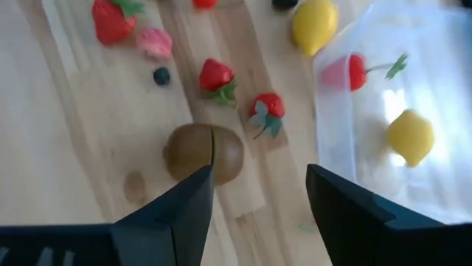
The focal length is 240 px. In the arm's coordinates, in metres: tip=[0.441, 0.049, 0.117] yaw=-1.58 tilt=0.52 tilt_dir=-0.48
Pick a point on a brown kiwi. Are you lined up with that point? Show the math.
Brown kiwi: pixel (203, 154)
Going straight down, the gripper lands at: (226, 165)
Error right in the picture: about -0.020 m
Error up in the picture: about 0.009 m
Picture right, in the arm's axes = (cos(yaw), sin(yaw)) = (cos(-1.58), sin(-1.58)) = (-0.009, -1.000)
Picture up, in the arm's axes = (-sin(yaw), cos(yaw)) = (1.000, -0.009)
Move = error right * picture right + error up * picture up = -0.020 * (-0.009, -1.000) + 0.009 * (1.000, -0.009) = (0.009, 0.020) m
Goal = tip + move = (0.441, 0.049) + (0.009, 0.020) = (0.450, 0.069) m
Length of the move = sqrt(0.009^2 + 0.020^2) = 0.022 m
Lined up (within 0.02 m)? 0.022 >= 0.02, so no
